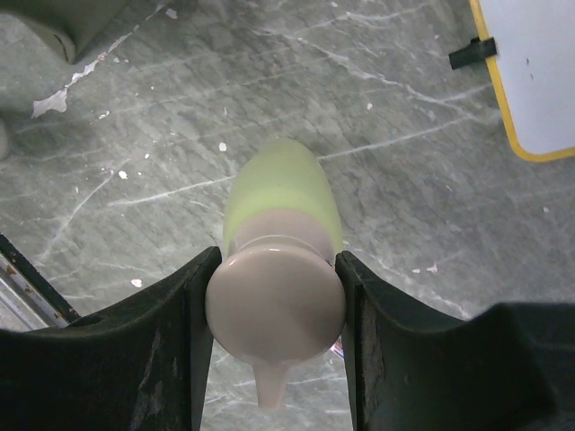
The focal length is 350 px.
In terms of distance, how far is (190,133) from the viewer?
0.307 m

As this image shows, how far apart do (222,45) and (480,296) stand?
33.3cm

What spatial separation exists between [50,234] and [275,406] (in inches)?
12.10

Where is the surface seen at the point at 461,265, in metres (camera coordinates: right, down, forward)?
(0.161, 0.050, 0.338)

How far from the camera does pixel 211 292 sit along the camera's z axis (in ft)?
0.373

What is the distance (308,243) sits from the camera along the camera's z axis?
0.130 m

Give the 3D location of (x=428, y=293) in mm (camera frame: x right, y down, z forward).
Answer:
(132, 79, 346)

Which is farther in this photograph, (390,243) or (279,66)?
(390,243)

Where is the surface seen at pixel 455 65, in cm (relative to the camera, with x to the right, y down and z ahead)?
(12.4, -11.3, 26.8)

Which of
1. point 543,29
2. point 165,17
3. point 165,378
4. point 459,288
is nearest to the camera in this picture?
point 165,378

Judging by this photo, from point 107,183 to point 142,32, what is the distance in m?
0.133

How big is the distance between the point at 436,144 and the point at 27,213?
37.9 cm

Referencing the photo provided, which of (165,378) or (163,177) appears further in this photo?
(163,177)

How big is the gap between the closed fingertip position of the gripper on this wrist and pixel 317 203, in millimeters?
28

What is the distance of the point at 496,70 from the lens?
0.876 ft

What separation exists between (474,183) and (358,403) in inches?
10.41

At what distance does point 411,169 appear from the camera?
31.4 centimetres

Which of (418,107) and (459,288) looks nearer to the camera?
(418,107)

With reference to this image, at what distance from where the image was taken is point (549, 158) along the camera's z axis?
10.84 inches

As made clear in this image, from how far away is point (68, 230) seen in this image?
13.02 inches

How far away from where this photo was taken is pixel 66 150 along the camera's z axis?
1.021 feet

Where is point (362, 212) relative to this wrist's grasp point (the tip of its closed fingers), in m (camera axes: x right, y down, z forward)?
(0.066, -0.017, 0.175)

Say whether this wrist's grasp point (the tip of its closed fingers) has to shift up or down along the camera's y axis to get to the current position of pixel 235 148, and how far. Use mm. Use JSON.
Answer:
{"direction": "up", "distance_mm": 73}

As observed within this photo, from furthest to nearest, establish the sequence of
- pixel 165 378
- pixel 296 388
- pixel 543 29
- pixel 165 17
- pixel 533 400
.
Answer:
1. pixel 296 388
2. pixel 165 17
3. pixel 543 29
4. pixel 165 378
5. pixel 533 400

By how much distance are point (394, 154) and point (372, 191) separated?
0.038 metres

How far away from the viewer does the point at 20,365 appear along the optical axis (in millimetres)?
39

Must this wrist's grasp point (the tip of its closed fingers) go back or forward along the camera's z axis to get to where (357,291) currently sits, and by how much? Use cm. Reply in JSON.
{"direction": "back", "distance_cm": 4.1}
